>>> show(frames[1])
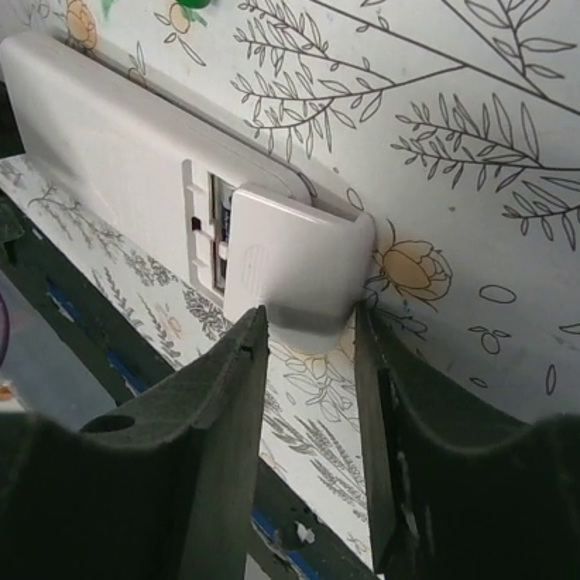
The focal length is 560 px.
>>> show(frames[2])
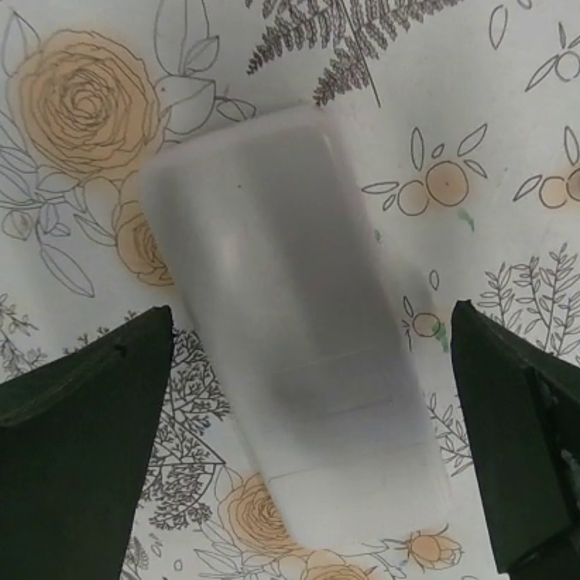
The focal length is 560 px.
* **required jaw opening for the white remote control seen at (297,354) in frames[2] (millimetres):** 52
